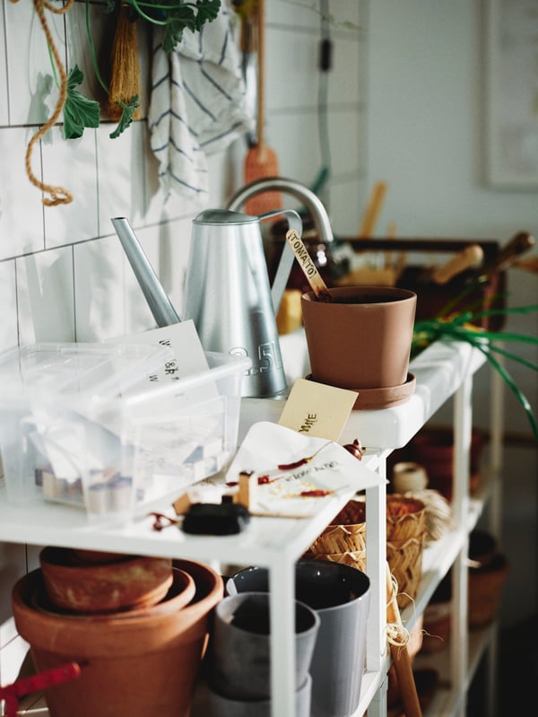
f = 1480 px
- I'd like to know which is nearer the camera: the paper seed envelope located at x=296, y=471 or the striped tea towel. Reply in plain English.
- That's the paper seed envelope.
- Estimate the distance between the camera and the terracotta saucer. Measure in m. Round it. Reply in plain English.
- About 2.0 m.
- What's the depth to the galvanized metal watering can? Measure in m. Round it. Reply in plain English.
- 2.1 m, roughly.
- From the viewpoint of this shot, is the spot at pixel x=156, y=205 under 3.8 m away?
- yep
